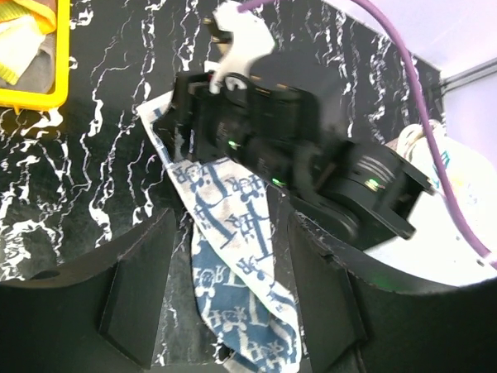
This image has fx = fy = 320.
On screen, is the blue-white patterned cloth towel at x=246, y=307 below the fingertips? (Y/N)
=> Y
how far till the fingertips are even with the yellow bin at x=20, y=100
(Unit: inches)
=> about 7.5 in
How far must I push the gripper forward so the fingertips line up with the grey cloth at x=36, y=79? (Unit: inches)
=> about 10.0 in
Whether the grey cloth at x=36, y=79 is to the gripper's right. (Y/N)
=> N
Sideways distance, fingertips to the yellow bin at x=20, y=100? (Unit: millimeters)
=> left: 222 mm
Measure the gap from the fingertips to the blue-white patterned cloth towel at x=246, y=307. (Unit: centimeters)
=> about 36.7 cm
